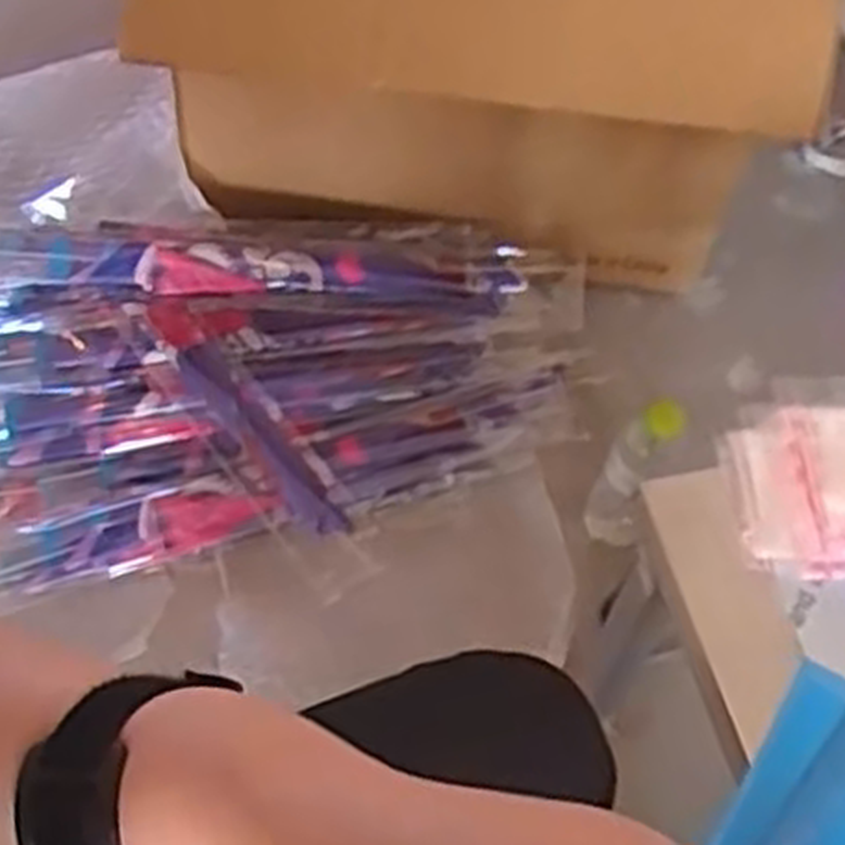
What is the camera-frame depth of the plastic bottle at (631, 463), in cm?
115.8
